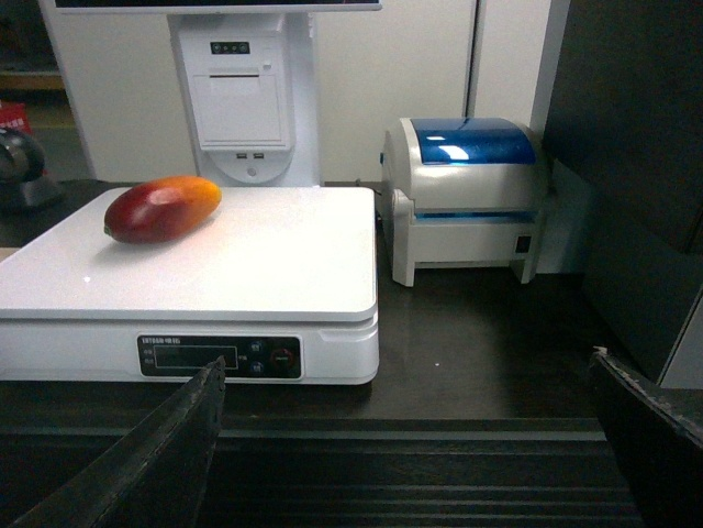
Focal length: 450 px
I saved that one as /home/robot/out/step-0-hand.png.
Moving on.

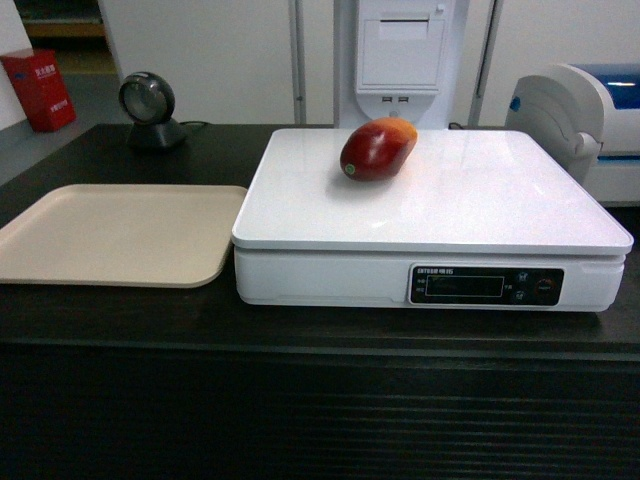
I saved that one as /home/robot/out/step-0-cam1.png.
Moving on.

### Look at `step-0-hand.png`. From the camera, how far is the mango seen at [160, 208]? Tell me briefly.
Close to 41.3 centimeters.

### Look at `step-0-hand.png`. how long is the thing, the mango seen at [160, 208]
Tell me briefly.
About 11.2 centimeters.

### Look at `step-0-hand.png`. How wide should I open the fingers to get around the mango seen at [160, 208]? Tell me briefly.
Close to 5.9 centimeters.

